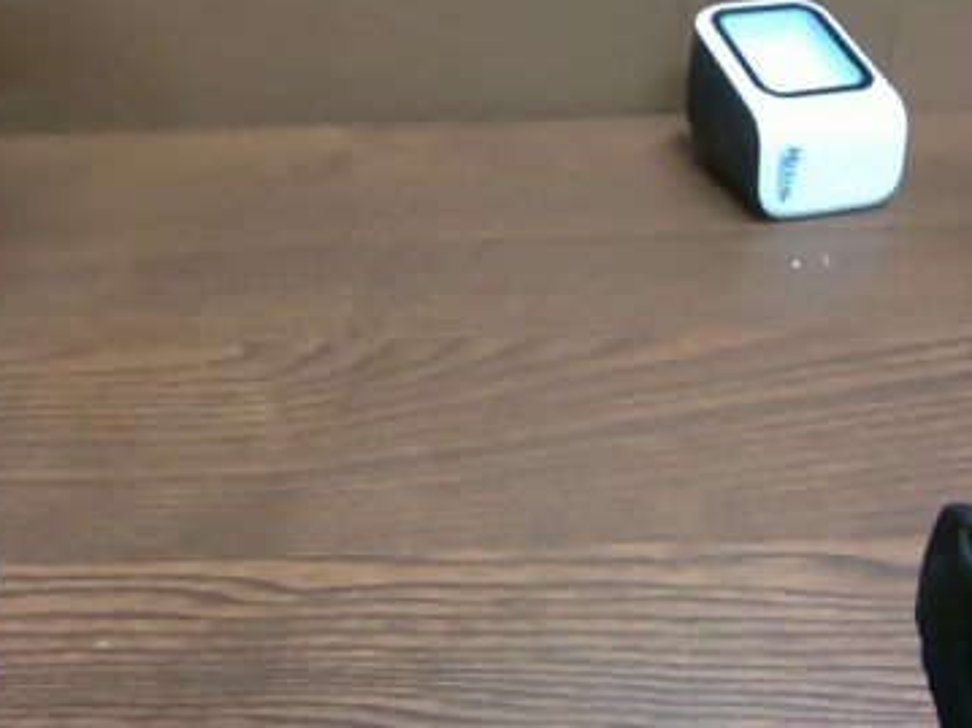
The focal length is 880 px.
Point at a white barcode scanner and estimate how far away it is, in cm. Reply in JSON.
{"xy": [797, 106], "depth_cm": 47.6}
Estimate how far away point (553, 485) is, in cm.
32.6
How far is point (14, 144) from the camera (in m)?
0.618
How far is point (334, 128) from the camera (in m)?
0.625
